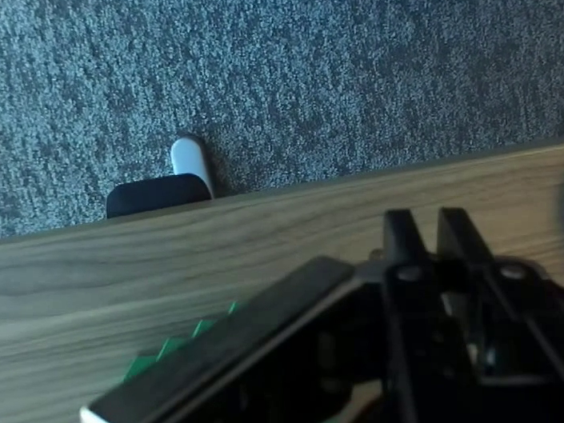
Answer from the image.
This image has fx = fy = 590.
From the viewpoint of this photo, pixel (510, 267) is 12.8cm away.
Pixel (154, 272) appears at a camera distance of 37.1cm.
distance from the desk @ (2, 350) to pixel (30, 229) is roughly 81.7cm
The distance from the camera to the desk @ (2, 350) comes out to 39.1cm.
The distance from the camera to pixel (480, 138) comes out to 105.4cm.
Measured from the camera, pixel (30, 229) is 115.1cm away.
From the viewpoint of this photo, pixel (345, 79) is 104.0cm away.
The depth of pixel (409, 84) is 103.4cm.
